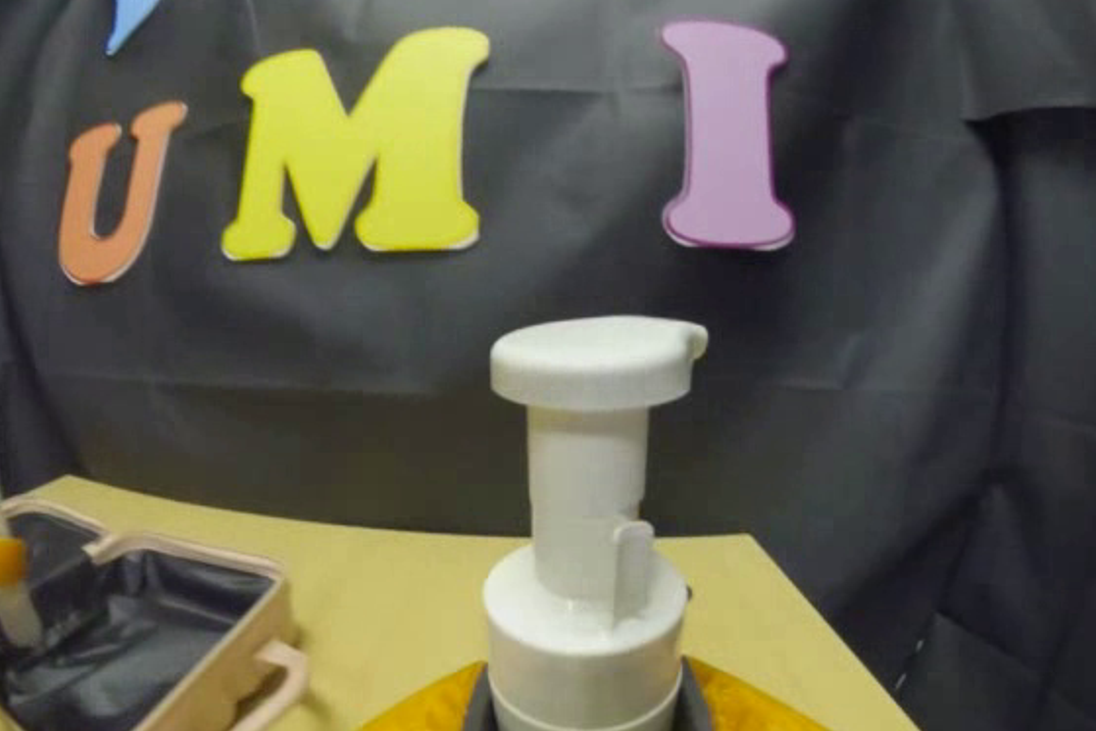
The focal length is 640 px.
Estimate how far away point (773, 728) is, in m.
0.107
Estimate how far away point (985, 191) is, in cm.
74.4
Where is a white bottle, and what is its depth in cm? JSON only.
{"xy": [587, 592], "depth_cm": 10.5}
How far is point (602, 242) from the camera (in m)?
0.760
